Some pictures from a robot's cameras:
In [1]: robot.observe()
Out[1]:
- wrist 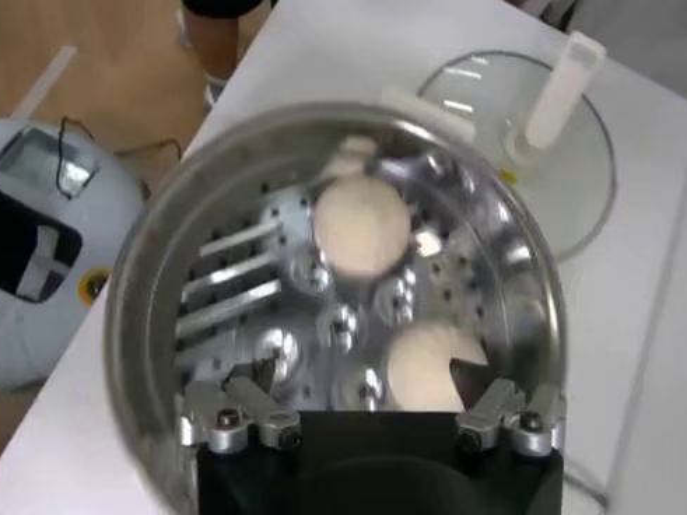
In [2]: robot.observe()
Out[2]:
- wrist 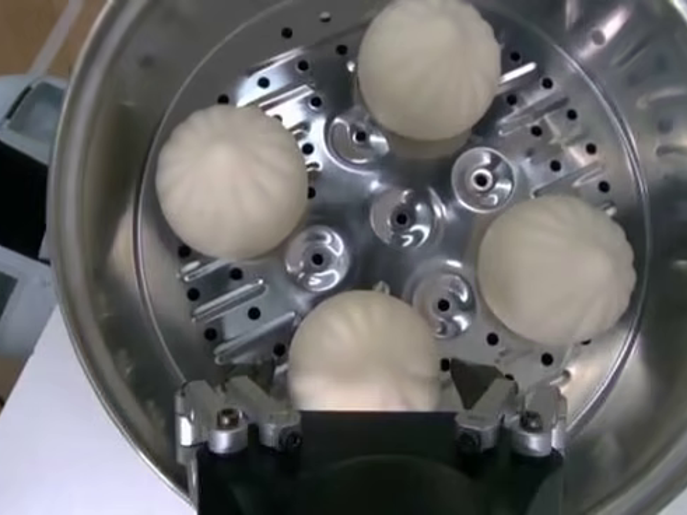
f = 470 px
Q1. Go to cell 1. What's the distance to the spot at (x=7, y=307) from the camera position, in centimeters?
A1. 91 cm

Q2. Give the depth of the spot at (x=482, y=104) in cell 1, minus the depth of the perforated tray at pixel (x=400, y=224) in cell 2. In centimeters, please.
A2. 34 cm

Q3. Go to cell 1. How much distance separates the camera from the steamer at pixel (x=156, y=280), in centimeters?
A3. 33 cm

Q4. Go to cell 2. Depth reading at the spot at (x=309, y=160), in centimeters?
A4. 25 cm

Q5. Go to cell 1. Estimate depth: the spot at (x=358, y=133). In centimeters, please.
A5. 34 cm

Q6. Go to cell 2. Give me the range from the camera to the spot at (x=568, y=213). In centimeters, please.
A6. 22 cm

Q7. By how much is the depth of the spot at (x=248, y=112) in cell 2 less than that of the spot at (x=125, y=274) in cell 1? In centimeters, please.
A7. 6 cm

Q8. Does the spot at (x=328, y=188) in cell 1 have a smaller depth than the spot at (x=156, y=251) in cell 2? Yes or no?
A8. no

